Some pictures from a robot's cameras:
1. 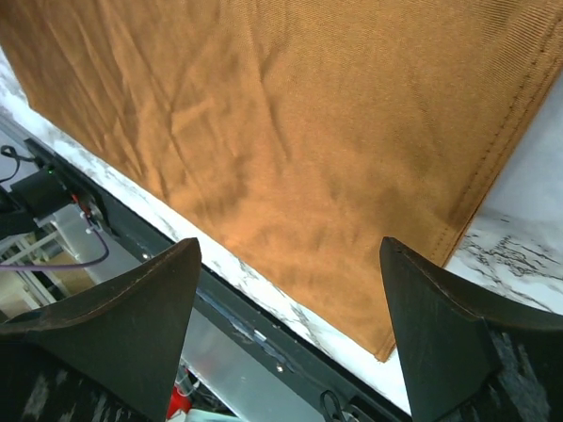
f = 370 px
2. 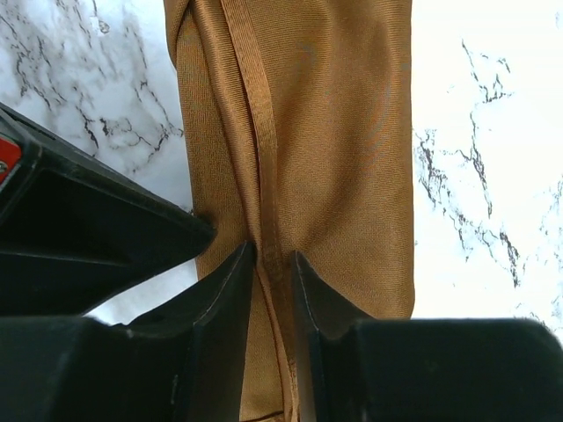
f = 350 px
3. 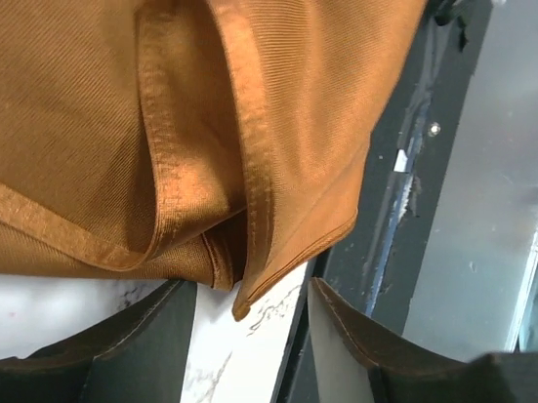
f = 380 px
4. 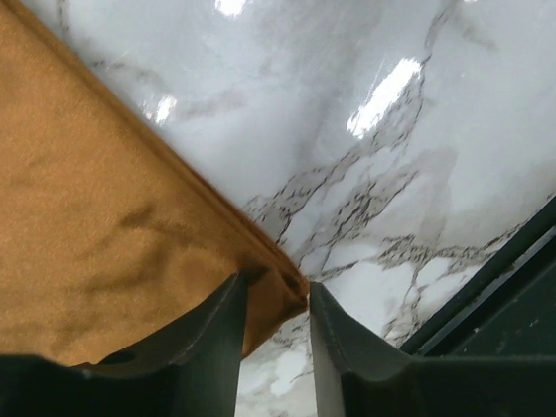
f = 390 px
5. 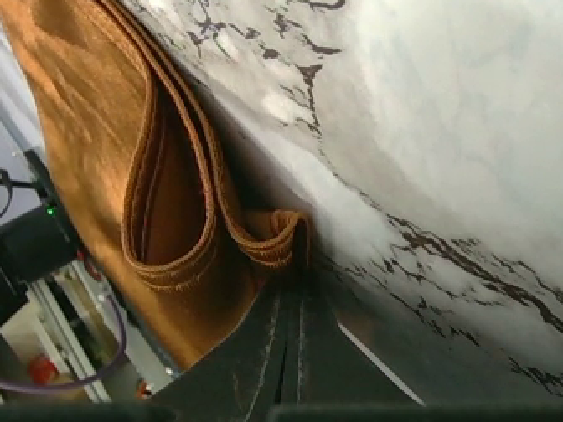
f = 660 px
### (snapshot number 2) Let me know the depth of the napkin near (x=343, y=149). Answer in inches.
5.7 inches

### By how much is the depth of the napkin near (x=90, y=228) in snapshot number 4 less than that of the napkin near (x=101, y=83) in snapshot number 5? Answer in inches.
2.0 inches

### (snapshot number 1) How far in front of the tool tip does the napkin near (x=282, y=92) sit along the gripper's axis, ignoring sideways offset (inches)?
2.8 inches

